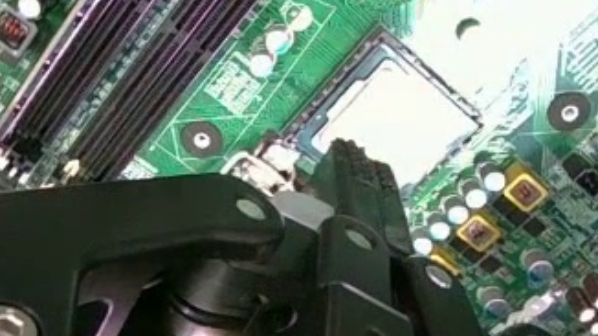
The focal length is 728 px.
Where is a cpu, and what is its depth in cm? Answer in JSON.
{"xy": [400, 113], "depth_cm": 20.3}
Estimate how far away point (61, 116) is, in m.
0.202
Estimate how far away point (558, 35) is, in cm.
19.6
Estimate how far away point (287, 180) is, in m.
0.215
